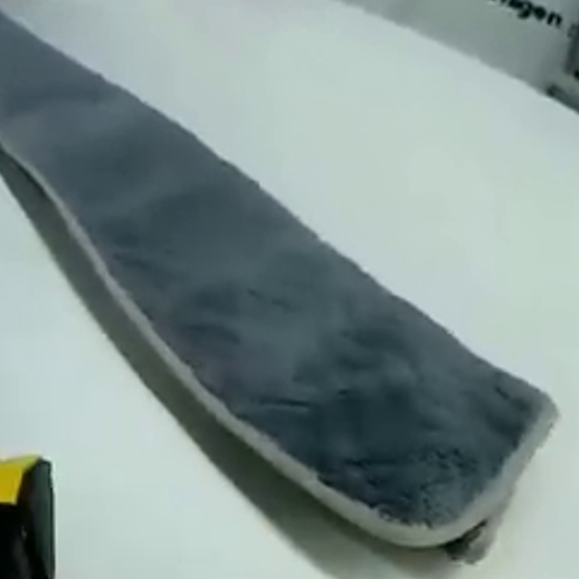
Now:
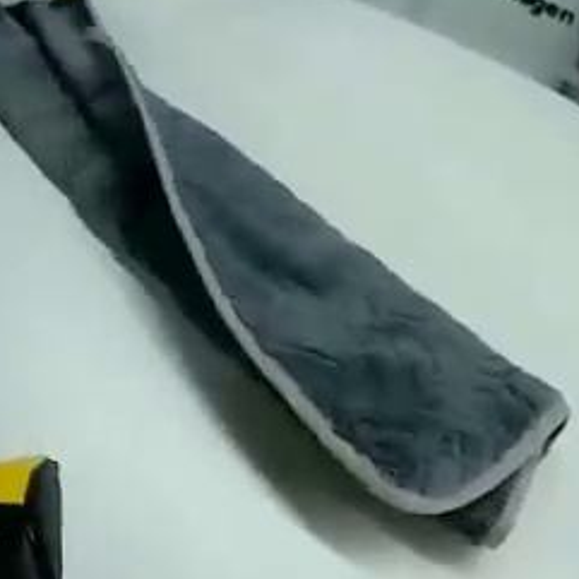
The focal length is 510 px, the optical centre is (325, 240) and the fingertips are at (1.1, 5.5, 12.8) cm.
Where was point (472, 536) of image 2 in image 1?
[455, 549]
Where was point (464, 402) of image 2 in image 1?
[451, 408]
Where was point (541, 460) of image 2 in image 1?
[526, 466]
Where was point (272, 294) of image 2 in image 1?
[246, 300]
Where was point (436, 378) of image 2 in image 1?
[419, 385]
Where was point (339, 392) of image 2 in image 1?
[319, 399]
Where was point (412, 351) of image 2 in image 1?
[392, 360]
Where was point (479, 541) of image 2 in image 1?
[460, 555]
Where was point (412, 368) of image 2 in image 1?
[393, 377]
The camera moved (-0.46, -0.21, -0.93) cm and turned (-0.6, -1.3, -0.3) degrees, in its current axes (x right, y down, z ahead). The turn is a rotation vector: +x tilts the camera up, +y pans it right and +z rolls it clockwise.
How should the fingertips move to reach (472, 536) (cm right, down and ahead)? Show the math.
In image 1: (455, 549)
Lens distortion: too large to triangulate
Estimated depth ≈ 16.2 cm
Right of the camera ≈ 5.5 cm
Down from the camera ≈ 11.1 cm
Offset = (right, down, depth) − fingertips = (5.5, 11.1, 16.2) − (1.1, 5.5, 12.8) = (4.4, 5.6, 3.4) cm
Would closing now pinch that exact spot? no
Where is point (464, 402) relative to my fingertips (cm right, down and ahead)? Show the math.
In image 1: (451, 408)
Lens distortion: too large to triangulate
Estimated depth ≈ 19.6 cm
Right of the camera ≈ 5.7 cm
Down from the camera ≈ 6.6 cm
Offset = (right, down, depth) − fingertips = (5.7, 6.6, 19.6) − (1.1, 5.5, 12.8) = (4.6, 1.1, 6.8) cm
Would closing now pinch that exact spot? no
